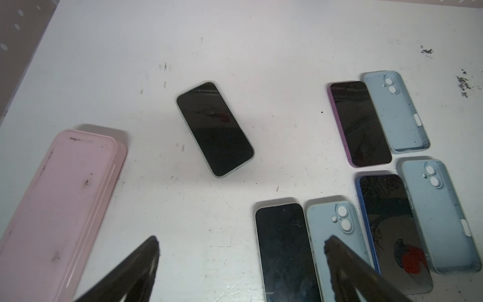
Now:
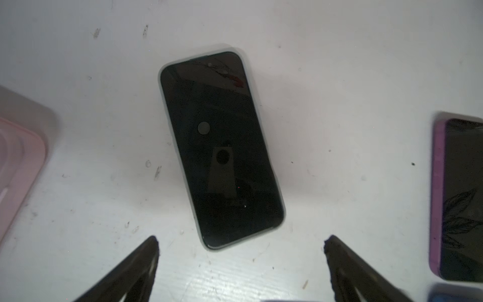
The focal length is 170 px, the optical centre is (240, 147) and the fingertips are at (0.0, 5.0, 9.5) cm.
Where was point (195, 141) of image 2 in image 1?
[198, 125]
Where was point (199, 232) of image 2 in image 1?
[210, 170]
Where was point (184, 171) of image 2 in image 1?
[197, 143]
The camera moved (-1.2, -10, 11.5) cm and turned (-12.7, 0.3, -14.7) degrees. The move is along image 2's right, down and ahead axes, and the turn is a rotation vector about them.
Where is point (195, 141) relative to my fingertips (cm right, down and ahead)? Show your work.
Match in image 1: (198, 125)
Lens distortion: small
With the camera's turn undone = (198, 125) rotated by (12.7, -0.3, 14.7) degrees = (207, 74)
Shift in y = 74 - 141 = -67 px
Pixels from centre = 74 - 147 = -73 px
Depth = (focal length * move down - pixels from centre * move ahead) / shift = (170 * (-10) - (-73) * 11.5) / (-67) = (-1700 - (-839.5)) / (-67) = -860.5 / (-67) = 12.8 cm
Right of the camera = (x - centre x) * depth / focal length = (195 - 240) * 12.8 / 170 = -3.4 cm
Down from the camera = (y - centre y) * depth / focal length = (141 - 147) * 12.8 / 170 = -0.5 cm
From the fingertips = (right, down, depth) - fingertips = (-3.4, -0.5, 12.8) - (0.0, 5.0, 9.5) = (-3.4, -5.5, 3.3) cm
Between the fingers? no
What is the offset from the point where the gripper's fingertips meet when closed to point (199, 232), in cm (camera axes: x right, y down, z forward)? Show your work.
Match in image 1: (210, 170)
Lens distortion: small
With the camera's turn undone = (210, 170) rotated by (12.7, -0.3, 14.7) degrees = (209, 124)
Shift in y = 124 - 232 = -108 px
Pixels from centre = 124 - 147 = -23 px
Depth = (focal length * move down - pixels from centre * move ahead) / shift = (170 * (-10) - (-23) * 11.5) / (-108) = (-1700 - (-264.5)) / (-108) = -1435.5 / (-108) = 13.3 cm
Right of the camera ~ -3.2 cm
Down from the camera ~ 6.2 cm
From the fingertips = (right, down, depth) - fingertips = (-3.2, 6.2, 13.3) - (0.0, 5.0, 9.5) = (-3.2, 1.2, 3.8) cm
Between the fingers? no
